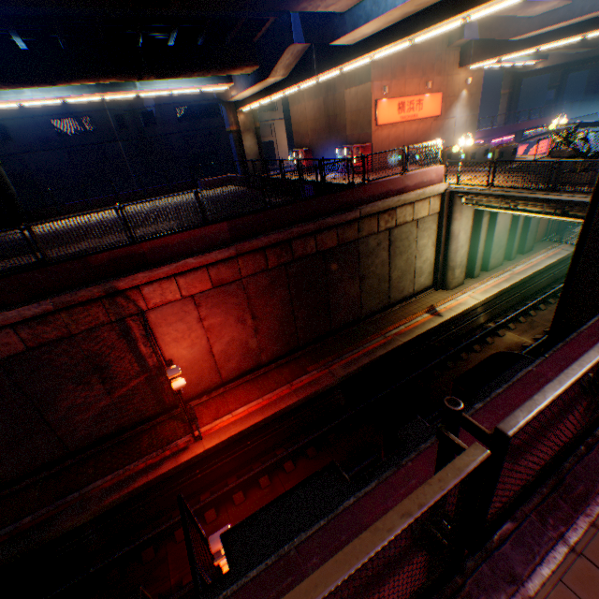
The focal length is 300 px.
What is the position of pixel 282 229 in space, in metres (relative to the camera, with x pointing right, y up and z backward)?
(-0.72, 2.89, -12.41)

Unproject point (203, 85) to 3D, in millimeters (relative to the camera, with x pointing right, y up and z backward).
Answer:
(-7497, 16714, -23406)

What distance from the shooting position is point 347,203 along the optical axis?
44.8 ft

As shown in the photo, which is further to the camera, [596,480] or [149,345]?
[149,345]

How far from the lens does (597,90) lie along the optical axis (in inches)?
2297

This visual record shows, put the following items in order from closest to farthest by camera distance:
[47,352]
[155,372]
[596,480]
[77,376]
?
[596,480]
[47,352]
[77,376]
[155,372]

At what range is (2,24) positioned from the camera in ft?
42.9

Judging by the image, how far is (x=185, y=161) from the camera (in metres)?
38.3

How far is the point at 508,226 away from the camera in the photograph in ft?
62.8

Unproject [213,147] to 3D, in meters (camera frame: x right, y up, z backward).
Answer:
(-11.32, 20.11, -39.59)

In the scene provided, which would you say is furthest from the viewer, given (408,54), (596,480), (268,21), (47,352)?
(408,54)

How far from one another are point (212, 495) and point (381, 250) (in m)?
12.9

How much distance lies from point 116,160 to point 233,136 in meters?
15.4

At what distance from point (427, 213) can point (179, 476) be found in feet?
54.7

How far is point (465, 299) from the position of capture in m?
17.5

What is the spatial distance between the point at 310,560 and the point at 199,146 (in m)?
44.8

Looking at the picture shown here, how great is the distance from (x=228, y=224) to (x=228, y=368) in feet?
20.9

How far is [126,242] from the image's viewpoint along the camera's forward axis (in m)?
9.98

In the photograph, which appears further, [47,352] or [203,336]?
[203,336]

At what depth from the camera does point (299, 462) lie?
37.4 feet

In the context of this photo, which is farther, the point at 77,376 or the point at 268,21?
the point at 268,21

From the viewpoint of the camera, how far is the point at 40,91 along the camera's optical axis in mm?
19266

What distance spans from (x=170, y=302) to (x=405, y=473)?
10.5 m
